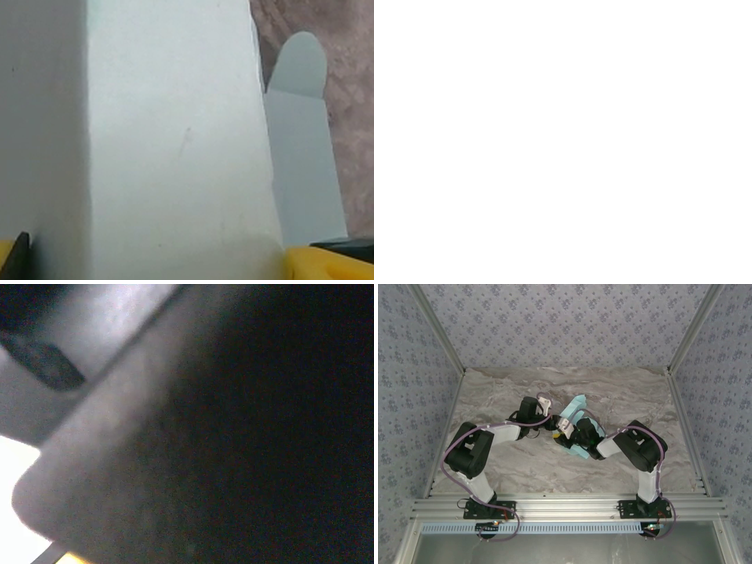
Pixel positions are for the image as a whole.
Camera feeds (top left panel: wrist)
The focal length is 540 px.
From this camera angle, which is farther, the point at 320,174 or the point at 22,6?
the point at 320,174

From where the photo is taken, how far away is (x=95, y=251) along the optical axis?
73mm

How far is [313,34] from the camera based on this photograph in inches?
12.21

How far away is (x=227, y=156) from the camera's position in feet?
0.295

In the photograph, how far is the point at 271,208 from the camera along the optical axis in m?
0.092

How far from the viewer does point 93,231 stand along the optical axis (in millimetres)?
74

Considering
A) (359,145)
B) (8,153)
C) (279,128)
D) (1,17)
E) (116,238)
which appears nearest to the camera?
(116,238)

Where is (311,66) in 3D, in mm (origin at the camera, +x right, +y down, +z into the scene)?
(68, -41, 300)

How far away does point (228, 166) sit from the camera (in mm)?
89

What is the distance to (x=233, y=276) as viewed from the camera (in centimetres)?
8.4

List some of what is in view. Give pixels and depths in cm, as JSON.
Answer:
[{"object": "half-formed box", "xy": [112, 86], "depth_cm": 8.1}]

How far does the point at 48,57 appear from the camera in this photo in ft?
0.309

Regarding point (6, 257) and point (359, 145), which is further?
point (359, 145)

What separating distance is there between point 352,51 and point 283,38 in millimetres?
64

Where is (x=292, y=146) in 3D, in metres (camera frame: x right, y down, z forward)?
(0.051, 0.003, 0.271)

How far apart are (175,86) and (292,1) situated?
237 millimetres
